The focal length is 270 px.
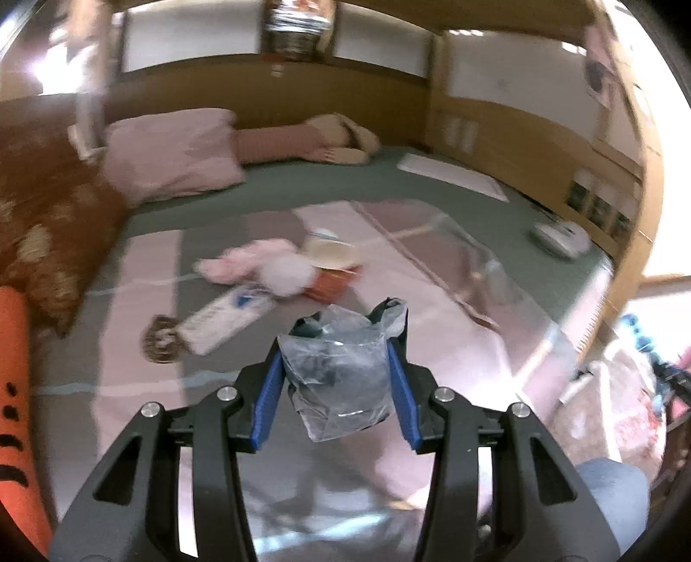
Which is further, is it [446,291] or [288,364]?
[446,291]

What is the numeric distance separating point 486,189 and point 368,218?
76.4 centimetres

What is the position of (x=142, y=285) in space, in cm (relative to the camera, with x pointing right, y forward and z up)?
(-33.0, 36.8, -1.0)

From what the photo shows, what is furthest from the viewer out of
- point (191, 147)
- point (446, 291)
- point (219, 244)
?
point (191, 147)

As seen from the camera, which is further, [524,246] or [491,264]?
[524,246]

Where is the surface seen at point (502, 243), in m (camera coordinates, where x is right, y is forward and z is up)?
(0.452, 0.613, 0.097)

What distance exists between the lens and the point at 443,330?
358mm

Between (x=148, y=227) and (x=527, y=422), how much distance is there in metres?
0.709

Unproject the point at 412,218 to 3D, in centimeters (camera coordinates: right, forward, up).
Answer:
(18.9, 62.5, 14.8)

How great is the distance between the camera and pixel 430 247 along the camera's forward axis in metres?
0.538

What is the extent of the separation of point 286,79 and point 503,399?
1471 millimetres

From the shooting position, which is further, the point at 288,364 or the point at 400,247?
the point at 400,247

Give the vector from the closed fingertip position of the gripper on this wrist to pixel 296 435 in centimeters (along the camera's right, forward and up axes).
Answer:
(-3.9, 9.9, -12.1)

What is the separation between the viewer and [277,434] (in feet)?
0.750

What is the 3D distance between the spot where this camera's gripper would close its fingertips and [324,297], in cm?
24.6

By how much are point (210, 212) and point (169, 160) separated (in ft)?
0.917

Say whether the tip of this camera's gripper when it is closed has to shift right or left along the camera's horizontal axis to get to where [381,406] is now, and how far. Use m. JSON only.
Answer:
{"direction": "right", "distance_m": 0.021}

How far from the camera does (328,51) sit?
3.495 feet

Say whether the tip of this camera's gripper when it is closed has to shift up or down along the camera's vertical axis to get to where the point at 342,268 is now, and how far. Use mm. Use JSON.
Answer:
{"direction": "up", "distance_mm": 51}

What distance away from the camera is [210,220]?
55.6cm

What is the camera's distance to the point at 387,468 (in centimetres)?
20.7

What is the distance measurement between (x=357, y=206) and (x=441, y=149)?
1.243m

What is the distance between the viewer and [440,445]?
0.057 meters

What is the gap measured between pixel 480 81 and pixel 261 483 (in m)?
1.892

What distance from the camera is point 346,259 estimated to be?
411 mm

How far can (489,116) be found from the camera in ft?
3.600

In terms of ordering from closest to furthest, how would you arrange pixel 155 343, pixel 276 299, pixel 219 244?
pixel 155 343, pixel 276 299, pixel 219 244
